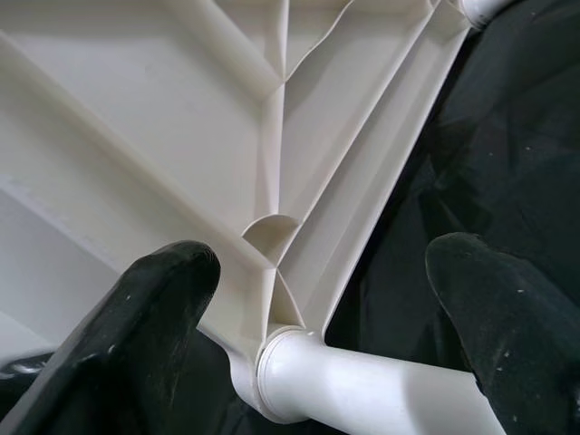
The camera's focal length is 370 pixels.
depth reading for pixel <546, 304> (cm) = 6.2
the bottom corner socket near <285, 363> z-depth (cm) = 20.4
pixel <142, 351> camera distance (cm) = 6.2
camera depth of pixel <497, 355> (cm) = 7.0
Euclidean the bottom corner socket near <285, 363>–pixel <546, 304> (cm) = 16.5
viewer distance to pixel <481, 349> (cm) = 7.5
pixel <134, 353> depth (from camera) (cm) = 6.0
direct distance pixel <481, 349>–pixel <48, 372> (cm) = 7.8
